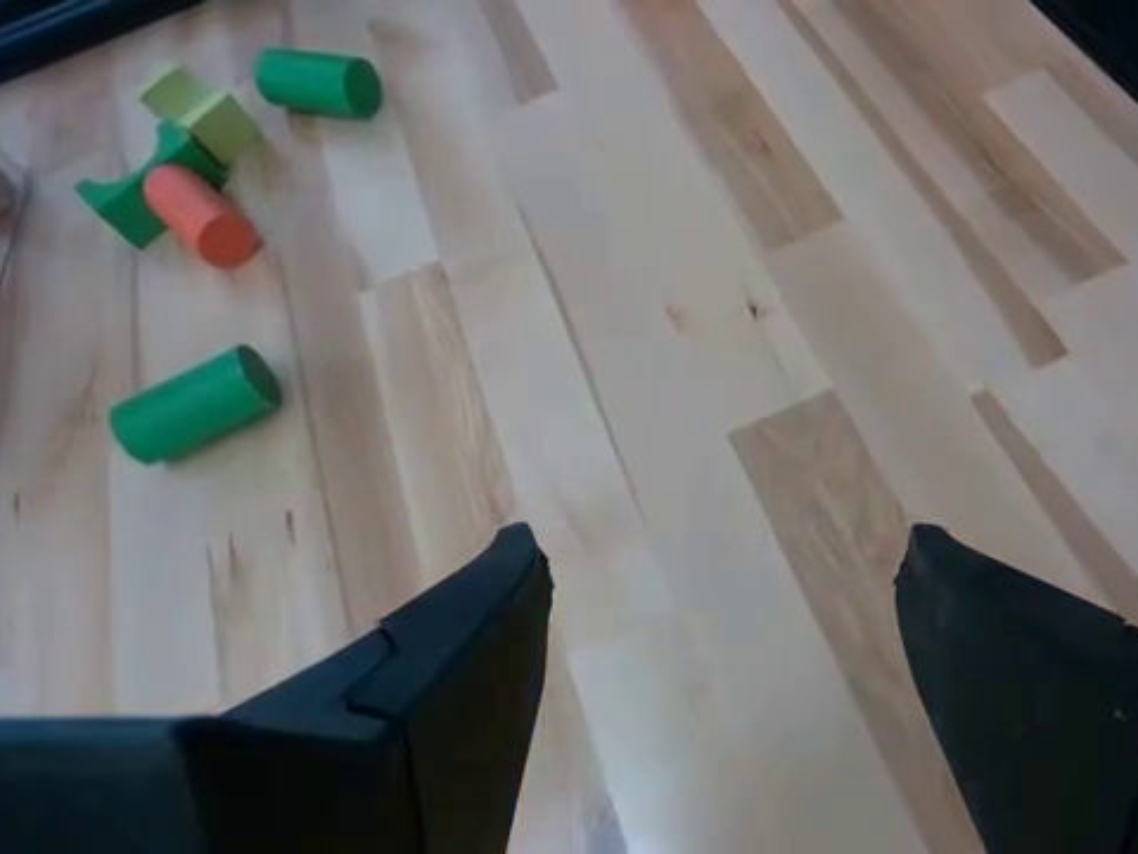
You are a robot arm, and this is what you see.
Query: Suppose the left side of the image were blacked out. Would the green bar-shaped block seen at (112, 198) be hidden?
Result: yes
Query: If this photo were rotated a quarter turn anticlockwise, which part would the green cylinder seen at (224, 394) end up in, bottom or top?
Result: bottom
